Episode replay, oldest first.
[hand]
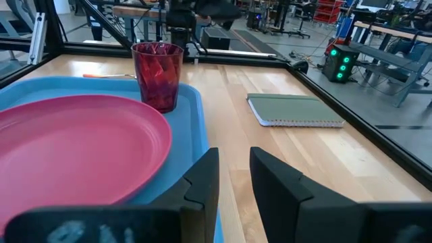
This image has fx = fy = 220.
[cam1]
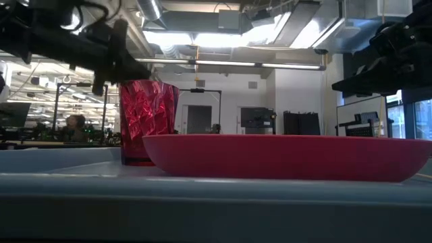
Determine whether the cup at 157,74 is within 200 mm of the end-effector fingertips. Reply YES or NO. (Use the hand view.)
NO
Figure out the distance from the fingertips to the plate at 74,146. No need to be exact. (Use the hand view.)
283 mm
